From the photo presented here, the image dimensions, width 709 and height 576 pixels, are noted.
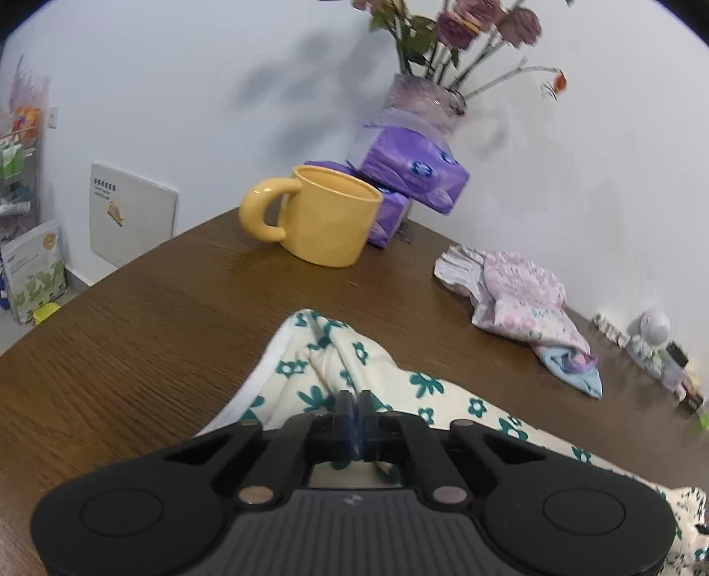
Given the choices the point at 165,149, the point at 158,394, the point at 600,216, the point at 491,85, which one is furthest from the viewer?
the point at 165,149

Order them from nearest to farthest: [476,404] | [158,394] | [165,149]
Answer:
[158,394], [476,404], [165,149]

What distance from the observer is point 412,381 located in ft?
0.65

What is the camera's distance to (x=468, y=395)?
206mm

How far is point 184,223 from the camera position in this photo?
0.74m

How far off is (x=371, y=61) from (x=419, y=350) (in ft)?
1.80

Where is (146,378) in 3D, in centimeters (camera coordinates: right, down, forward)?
(-11.6, 3.2, 15.5)

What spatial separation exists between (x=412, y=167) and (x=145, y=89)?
0.77m

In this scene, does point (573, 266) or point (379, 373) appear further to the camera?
point (573, 266)

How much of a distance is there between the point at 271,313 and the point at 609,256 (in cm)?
68.3

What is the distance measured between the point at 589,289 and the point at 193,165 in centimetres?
94.8

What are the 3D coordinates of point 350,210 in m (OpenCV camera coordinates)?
(-0.004, -0.102, 0.292)

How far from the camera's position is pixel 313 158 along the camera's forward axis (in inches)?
23.55

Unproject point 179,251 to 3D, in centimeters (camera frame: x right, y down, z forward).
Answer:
(-15.4, -6.2, 25.7)

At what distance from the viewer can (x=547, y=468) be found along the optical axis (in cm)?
6.3

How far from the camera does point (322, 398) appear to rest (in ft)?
0.58

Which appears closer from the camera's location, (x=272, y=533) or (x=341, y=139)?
(x=272, y=533)

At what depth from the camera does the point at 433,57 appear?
0.36m

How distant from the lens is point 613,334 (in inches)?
22.32

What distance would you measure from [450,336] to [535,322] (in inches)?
4.35

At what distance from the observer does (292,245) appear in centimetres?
31.4

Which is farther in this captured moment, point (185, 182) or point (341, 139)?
point (185, 182)

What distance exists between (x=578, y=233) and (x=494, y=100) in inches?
12.11
